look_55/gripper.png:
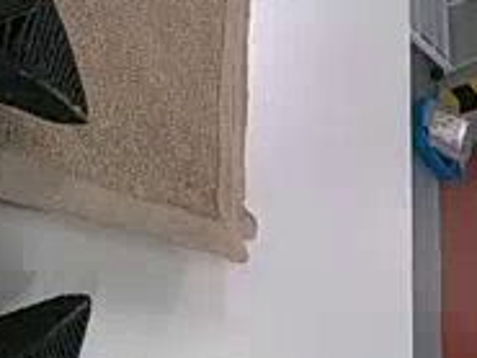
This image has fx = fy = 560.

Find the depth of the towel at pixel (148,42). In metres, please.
From the look of it, the towel at pixel (148,42) is 0.25 m from the camera.
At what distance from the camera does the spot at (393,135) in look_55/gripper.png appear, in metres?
From the lens, the spot at (393,135) in look_55/gripper.png is about 0.41 m away.
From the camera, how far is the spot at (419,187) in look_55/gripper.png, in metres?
From the lens, the spot at (419,187) in look_55/gripper.png is about 2.09 m away.
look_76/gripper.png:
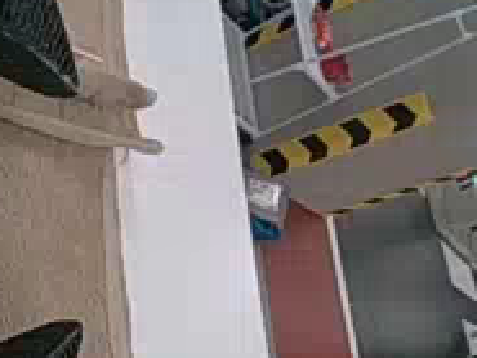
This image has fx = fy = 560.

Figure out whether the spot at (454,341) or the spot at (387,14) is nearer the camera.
In the comparison between the spot at (387,14) and the spot at (454,341), the closer to the camera is the spot at (387,14).
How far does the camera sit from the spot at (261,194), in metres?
The distance from the camera to the spot at (261,194) comes out to 2.23 m.
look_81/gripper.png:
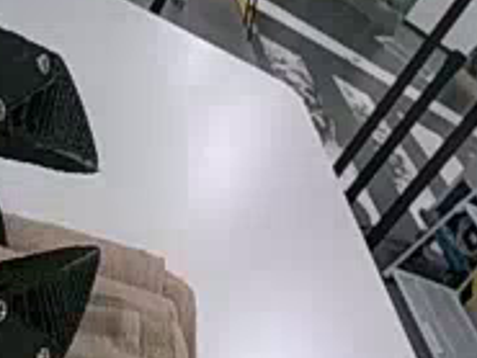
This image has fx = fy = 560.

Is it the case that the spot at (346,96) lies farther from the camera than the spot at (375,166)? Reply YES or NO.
YES
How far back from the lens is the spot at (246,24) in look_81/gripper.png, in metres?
The z-distance from the camera to the spot at (246,24) in look_81/gripper.png is 4.46 m.
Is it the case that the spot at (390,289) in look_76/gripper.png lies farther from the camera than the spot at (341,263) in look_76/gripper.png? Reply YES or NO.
YES
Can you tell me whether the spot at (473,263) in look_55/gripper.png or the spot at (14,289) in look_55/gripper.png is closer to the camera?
Between the spot at (473,263) in look_55/gripper.png and the spot at (14,289) in look_55/gripper.png, the one closer to the camera is the spot at (14,289) in look_55/gripper.png.
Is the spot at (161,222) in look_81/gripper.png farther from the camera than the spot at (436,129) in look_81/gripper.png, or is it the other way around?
As for the spot at (161,222) in look_81/gripper.png and the spot at (436,129) in look_81/gripper.png, the farther away is the spot at (436,129) in look_81/gripper.png.
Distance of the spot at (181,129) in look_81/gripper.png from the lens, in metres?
From where the picture was taken, the spot at (181,129) in look_81/gripper.png is about 0.55 m away.
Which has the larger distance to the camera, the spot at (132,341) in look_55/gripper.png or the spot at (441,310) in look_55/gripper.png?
Looking at the spot at (132,341) in look_55/gripper.png and the spot at (441,310) in look_55/gripper.png, the one further back is the spot at (441,310) in look_55/gripper.png.
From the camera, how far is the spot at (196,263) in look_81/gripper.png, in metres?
Looking through the camera, the spot at (196,263) in look_81/gripper.png is about 0.40 m away.
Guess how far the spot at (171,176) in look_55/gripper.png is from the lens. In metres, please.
The z-distance from the camera to the spot at (171,176) in look_55/gripper.png is 0.24 m.
